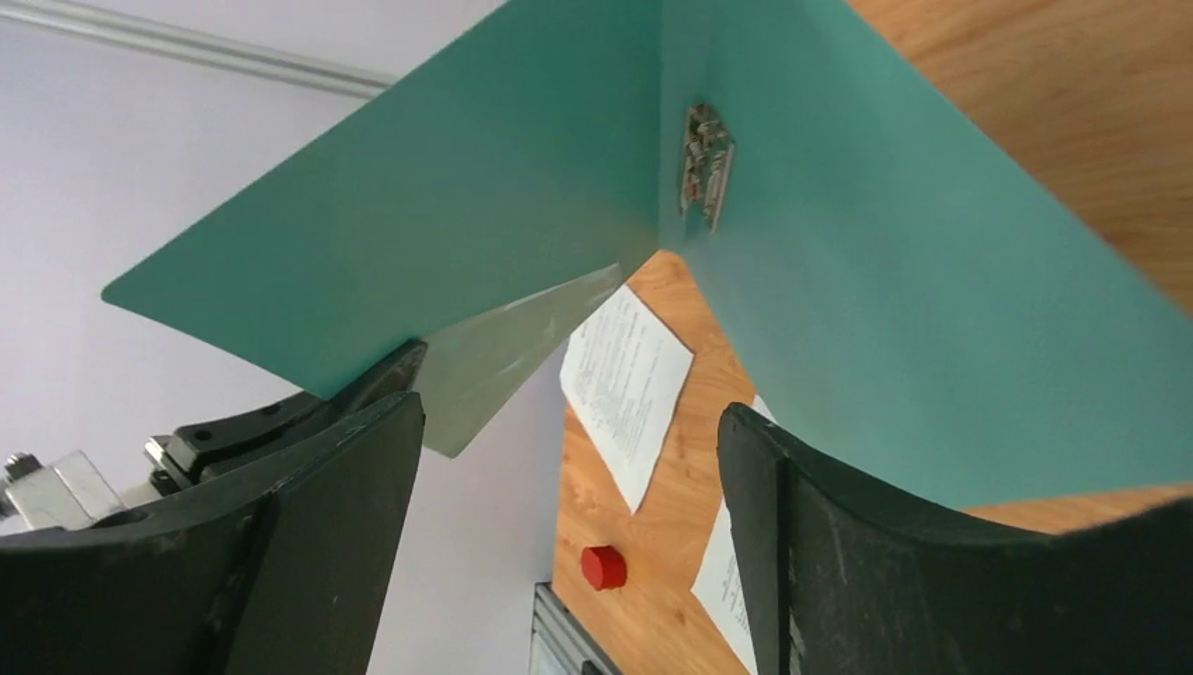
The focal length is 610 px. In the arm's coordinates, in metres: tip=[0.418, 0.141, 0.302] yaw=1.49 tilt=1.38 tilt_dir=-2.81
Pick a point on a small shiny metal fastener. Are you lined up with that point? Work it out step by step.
Small shiny metal fastener: at (713, 165)
Spot straight below the gripper: (1159, 438)
Error right in the picture ≈ -0.104 m
Error up in the picture ≈ 0.151 m
Picture right, in the arm's axes = (cos(yaw), sin(yaw)) = (cos(1.49), sin(1.49)) = (0.081, 0.997)
Picture up, in the arm's axes = (-sin(yaw), cos(yaw)) = (-0.997, 0.081)
Move = error right × picture right + error up × picture up = -0.104 × (0.081, 0.997) + 0.151 × (-0.997, 0.081) = (-0.159, -0.091) m
New position = tip + move = (0.418, 0.141) + (-0.159, -0.091) = (0.259, 0.050) m
Distance to move = √((-0.159)² + (-0.091)²) = 0.183 m
Lined up (within 0.02 m)? 0.183 ≥ 0.02, so no
